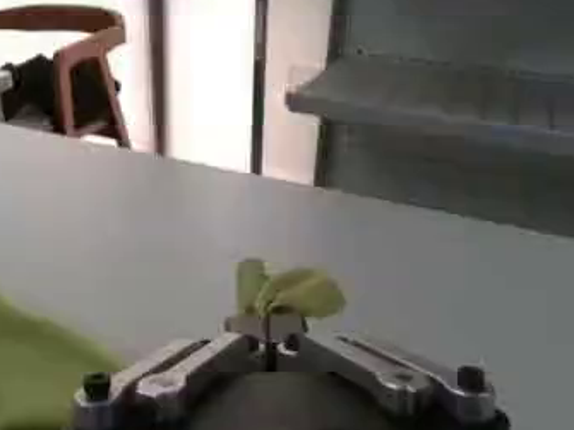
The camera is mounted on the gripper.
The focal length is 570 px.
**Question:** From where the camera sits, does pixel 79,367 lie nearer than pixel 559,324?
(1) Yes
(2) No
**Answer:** 1

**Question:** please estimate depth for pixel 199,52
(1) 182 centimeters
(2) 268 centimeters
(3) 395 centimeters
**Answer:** 1

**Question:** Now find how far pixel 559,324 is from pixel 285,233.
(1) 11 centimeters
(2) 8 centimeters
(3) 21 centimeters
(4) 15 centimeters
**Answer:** 3

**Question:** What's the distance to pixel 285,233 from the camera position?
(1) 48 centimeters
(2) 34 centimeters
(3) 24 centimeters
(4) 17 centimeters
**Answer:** 1

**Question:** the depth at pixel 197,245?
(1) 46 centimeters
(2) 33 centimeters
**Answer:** 1

